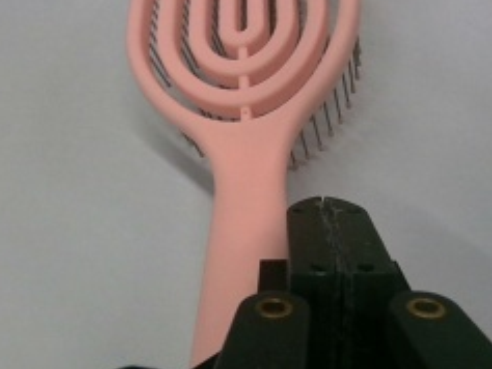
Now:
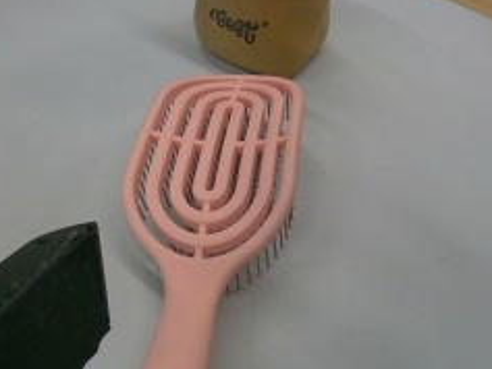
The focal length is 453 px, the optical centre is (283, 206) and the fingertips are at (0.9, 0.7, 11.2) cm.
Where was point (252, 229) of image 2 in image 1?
[310, 67]
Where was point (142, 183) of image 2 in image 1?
[152, 46]
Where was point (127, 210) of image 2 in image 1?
[142, 81]
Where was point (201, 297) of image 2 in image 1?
[261, 165]
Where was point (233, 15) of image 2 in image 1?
out of view
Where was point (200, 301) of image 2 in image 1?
[260, 170]
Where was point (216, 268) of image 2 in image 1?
[274, 127]
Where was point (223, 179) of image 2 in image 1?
[257, 13]
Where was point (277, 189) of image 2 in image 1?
[333, 12]
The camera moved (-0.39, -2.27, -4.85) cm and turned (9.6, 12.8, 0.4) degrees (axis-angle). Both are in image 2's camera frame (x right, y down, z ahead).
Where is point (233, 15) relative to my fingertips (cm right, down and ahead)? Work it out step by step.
Same point in image 1: out of view, so can't triangulate
Depth ≈ 25.0 cm
Right of the camera = (x - centre x) * depth / focal length = (233 - 283) * 25.0 / 453 = -2.8 cm
Down from the camera = (y - centre y) * depth / focal length = (15 - 206) * 25.0 / 453 = -10.5 cm
From the fingertips = (right, down, depth) - fingertips = (-2.8, -10.5, 25.0) - (0.9, 0.7, 11.2) = (-3.7, -11.2, 13.8) cm
Between the fingers? no
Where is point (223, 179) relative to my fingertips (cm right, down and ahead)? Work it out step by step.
Same point in image 1: (257, 13)
Lens distortion: small
Corrected for the turn = (257, 13) rotated by (-9.6, -12.8, -0.4) degrees = (155, 93)
Disparity in y = 93 - 179 = -86 px
Pixels from centre = 93 - 206 = -113 px
Depth = (focal length * move down - pixels from centre * move ahead) / disparity = (453 * (-2.27) - (-113) * (-4.85)) / (-86) = (-1028.31 - 548.05) / (-86) = -1576.36 / (-86) = 18.3 cm
Right of the camera = (x - centre x) * depth / focal length = (223 - 283) * 18.3 / 453 = -2.4 cm
Down from the camera = (y - centre y) * depth / focal length = (179 - 206) * 18.3 / 453 = -1.1 cm
From the fingertips = (right, down, depth) - fingertips = (-2.4, -1.1, 18.3) - (0.9, 0.7, 11.2) = (-3.3, -1.8, 7.1) cm
Between the fingers? no
